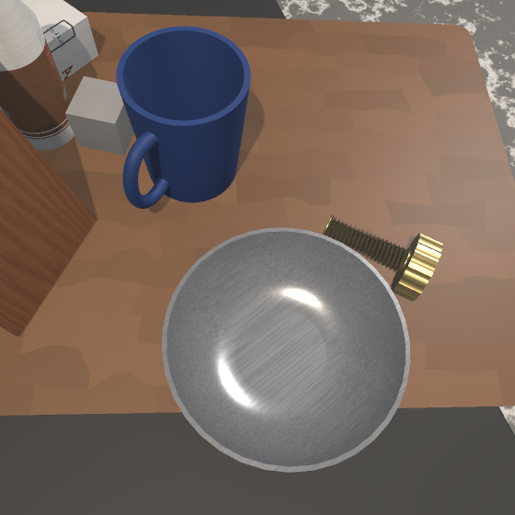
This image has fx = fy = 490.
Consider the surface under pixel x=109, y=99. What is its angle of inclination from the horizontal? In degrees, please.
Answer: 0
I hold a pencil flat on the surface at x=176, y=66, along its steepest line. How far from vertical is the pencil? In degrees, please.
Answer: 4
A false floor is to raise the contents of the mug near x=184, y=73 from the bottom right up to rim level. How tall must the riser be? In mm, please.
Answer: 96
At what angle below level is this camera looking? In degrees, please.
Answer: 64
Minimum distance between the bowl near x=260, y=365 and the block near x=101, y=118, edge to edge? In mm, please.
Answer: 134
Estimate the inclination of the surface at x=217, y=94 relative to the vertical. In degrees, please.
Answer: 4
